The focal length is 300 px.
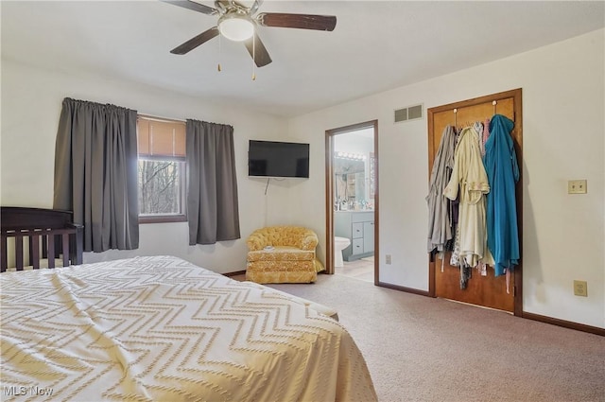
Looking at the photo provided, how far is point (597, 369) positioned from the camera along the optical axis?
188 cm

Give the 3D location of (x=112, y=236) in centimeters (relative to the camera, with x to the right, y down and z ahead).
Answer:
(-206, 39, 325)

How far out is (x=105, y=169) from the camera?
3209 millimetres

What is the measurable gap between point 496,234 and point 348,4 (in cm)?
224

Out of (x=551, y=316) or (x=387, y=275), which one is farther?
(x=387, y=275)

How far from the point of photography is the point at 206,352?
2.80 feet

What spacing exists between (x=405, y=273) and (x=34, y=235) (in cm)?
377

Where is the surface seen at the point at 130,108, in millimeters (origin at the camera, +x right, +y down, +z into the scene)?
(-1996, -1078, 3467)

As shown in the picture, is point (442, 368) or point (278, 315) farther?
point (442, 368)

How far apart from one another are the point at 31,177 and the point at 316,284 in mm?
3246

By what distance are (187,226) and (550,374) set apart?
147 inches

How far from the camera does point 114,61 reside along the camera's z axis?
2.85 meters

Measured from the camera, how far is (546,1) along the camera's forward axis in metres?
2.00

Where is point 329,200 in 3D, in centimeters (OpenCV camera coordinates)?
(40, -1, 440)

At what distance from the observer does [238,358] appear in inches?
32.9

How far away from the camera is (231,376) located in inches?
30.7

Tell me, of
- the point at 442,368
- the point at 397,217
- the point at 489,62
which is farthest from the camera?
the point at 397,217

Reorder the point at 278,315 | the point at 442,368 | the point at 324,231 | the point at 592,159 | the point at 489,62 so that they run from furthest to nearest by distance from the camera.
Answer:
the point at 324,231 → the point at 489,62 → the point at 592,159 → the point at 442,368 → the point at 278,315

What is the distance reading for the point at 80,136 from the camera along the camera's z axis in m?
3.07

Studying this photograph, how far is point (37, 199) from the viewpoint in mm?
2928

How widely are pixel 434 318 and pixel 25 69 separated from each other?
452 cm

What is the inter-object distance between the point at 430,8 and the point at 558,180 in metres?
1.81

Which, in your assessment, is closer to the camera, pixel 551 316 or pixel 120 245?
pixel 551 316
